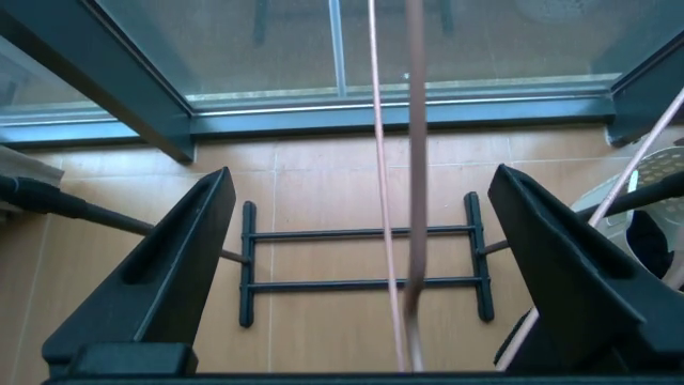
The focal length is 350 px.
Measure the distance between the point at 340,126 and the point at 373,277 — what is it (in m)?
0.516

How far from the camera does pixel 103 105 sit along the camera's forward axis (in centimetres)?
87.5

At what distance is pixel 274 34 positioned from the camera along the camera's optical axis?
918 millimetres

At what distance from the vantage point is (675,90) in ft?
3.108

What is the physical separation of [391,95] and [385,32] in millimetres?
300

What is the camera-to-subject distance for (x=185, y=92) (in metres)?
1.151

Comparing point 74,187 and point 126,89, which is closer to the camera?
point 126,89

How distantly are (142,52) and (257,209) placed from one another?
56.5cm

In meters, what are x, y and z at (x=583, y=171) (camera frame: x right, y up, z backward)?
(0.834, 0.072, -1.173)

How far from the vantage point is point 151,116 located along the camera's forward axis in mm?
1001

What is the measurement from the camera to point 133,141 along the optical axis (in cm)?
127.9

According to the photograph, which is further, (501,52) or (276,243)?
(276,243)

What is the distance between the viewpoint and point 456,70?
107.1cm

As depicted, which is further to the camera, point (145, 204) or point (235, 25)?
point (145, 204)

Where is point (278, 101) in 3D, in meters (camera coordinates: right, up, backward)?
(-0.209, 0.319, -1.215)

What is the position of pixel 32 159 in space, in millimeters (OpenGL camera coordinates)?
(-982, 105, -1108)

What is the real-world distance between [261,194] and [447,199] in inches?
24.91

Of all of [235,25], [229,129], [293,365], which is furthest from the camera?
[229,129]

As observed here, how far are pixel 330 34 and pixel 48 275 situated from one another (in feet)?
3.953

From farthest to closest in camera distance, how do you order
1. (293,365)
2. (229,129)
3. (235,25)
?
1. (229,129)
2. (293,365)
3. (235,25)

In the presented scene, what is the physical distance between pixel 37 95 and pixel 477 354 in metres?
1.646

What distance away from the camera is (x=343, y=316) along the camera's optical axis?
1.079 m

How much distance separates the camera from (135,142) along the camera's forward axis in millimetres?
1292
